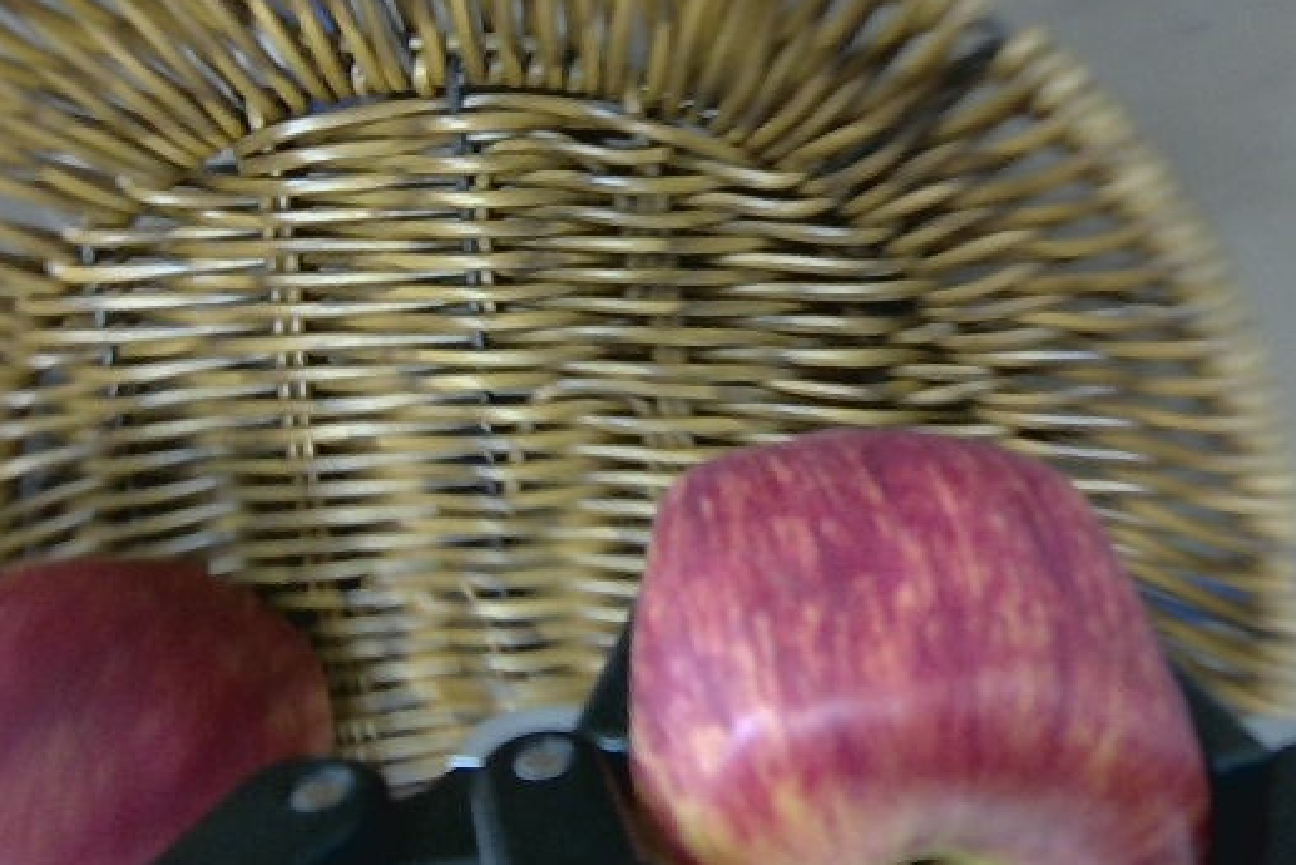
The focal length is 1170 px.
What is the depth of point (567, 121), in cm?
19.6
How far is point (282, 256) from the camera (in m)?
0.200
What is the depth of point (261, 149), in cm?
19.4
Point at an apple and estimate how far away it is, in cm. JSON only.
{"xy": [898, 665], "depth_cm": 10.6}
